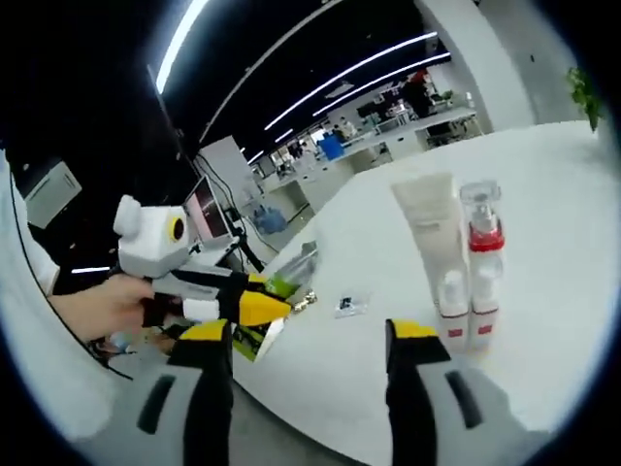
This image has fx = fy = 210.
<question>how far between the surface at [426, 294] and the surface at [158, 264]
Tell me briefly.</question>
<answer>I get 33.6 cm.</answer>
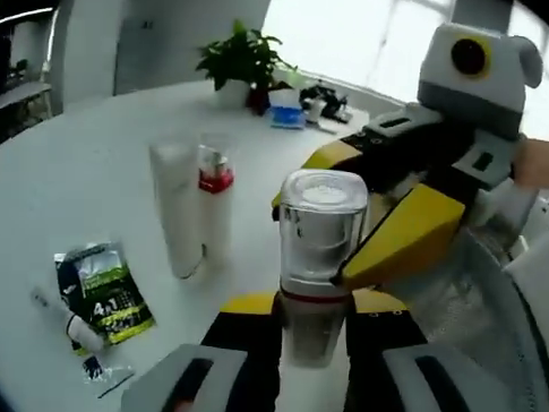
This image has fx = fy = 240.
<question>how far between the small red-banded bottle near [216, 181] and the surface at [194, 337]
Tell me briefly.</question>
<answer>I get 16.9 cm.</answer>
